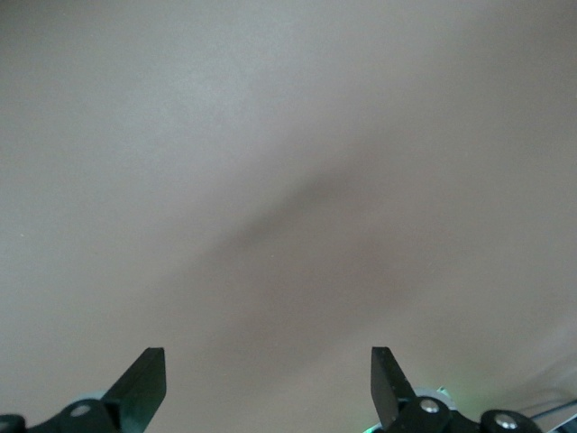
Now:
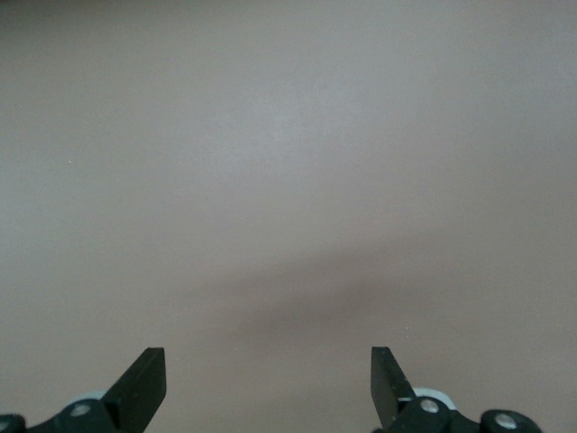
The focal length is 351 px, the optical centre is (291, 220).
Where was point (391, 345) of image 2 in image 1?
[424, 287]
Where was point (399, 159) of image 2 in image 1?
[376, 103]
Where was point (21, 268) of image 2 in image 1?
[34, 357]
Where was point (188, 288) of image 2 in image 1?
[210, 311]
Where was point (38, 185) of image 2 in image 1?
[7, 273]
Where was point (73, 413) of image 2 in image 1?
on the gripper
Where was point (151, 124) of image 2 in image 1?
[98, 165]
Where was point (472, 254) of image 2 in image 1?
[477, 173]
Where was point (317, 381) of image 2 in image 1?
[365, 344]
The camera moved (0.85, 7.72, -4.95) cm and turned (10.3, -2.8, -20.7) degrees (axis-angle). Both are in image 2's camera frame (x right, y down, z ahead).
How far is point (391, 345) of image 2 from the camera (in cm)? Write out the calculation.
Same point in image 1: (424, 287)
Lens distortion: small
With the camera's turn undone = (424, 287) rotated by (-10.3, 2.8, 20.7) degrees = (406, 407)
Disparity in y = 407 - 345 = 62 px
Pixels from centre = 407 - 220 = 187 px
Depth = (focal length × move down - pixels from centre × move ahead) / disparity = (351 × 7.72 - 187 × (-4.95)) / 62 = (2709.72 - (-925.65)) / 62 = 3635.37 / 62 = 58.6 cm
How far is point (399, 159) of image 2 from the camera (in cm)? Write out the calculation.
Same point in image 1: (376, 103)
Lens distortion: small
With the camera's turn undone = (376, 103) rotated by (-10.3, 2.8, 20.7) degrees = (415, 207)
Disparity in y = 207 - 159 = 48 px
Pixels from centre = 207 - 220 = -13 px
Depth = (focal length × move down - pixels from centre × move ahead) / disparity = (351 × 7.72 - (-13) × (-4.95)) / 48 = (2709.72 - 64.35) / 48 = 2645.37 / 48 = 55.1 cm
